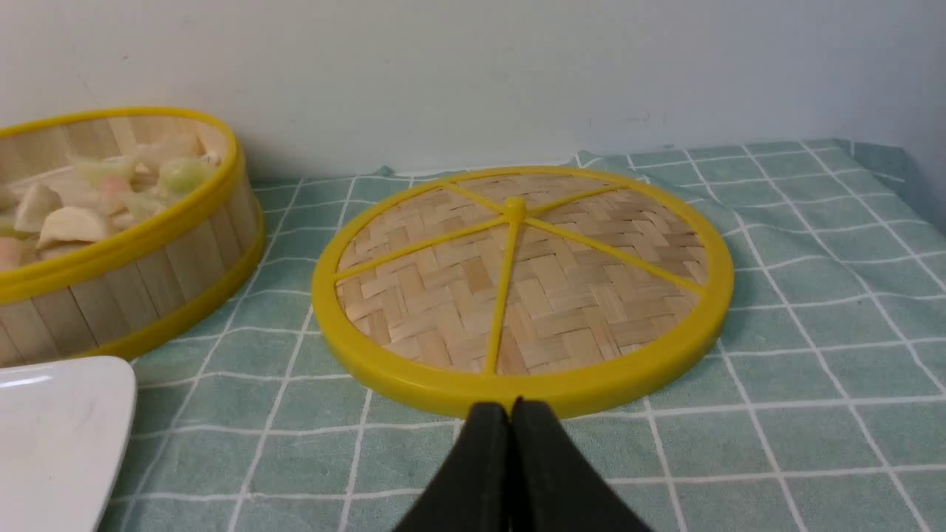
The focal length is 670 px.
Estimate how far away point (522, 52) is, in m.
0.51
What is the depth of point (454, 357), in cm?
33.6
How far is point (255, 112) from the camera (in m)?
0.54
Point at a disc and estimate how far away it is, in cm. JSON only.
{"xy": [443, 295], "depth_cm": 36.9}
